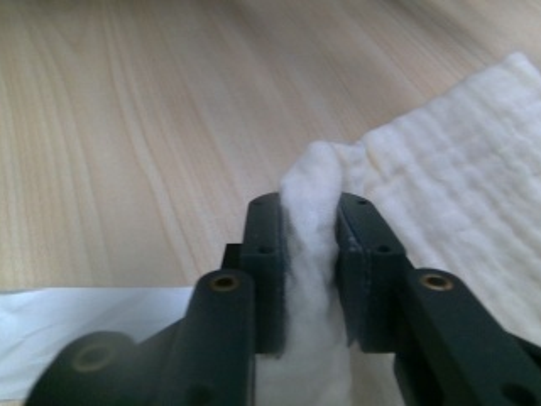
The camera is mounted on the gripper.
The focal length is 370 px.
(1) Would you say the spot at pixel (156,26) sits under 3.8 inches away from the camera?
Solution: no
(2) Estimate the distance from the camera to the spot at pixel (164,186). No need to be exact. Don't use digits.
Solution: five inches
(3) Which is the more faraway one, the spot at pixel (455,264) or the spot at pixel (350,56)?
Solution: the spot at pixel (350,56)
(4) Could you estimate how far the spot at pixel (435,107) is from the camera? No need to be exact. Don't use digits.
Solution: five inches
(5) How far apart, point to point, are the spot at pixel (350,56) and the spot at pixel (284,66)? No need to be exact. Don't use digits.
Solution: one inch
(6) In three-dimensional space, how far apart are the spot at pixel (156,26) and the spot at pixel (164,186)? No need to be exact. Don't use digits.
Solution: three inches
